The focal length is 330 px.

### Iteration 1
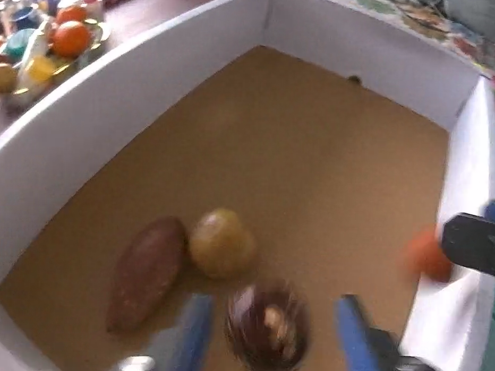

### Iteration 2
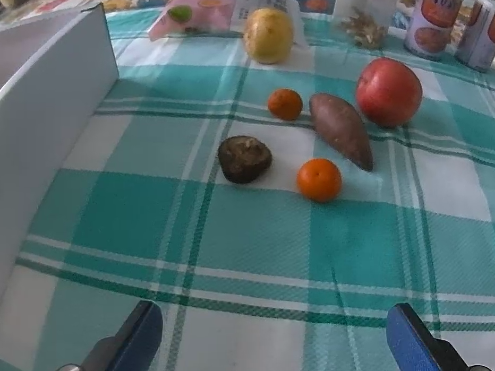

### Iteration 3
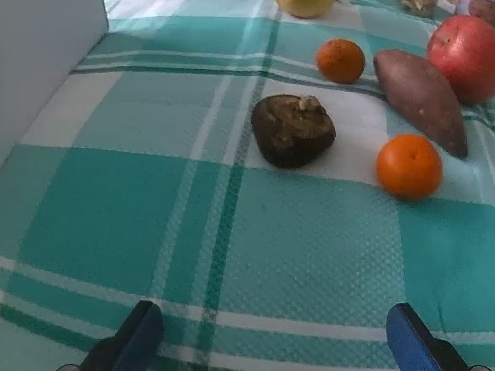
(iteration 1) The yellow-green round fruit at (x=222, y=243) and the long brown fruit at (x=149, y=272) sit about 0.051 m from each other.
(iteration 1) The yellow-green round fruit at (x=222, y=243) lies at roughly 0.204 m from the camera.
